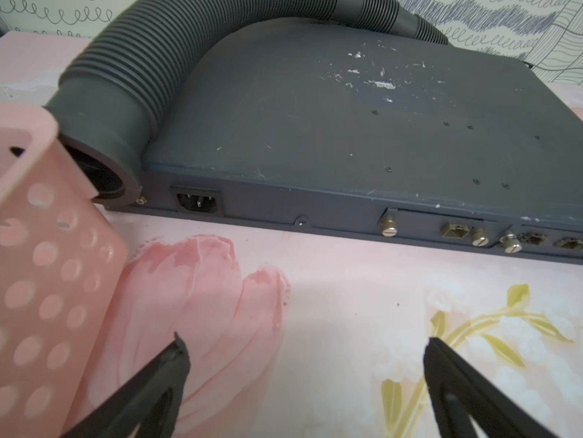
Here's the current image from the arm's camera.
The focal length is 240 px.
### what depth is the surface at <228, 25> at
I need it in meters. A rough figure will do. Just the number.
0.22

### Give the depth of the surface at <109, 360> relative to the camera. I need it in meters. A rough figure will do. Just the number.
0.13

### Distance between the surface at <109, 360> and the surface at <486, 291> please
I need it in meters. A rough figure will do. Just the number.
0.24

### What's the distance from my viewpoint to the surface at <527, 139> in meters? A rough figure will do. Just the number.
0.21

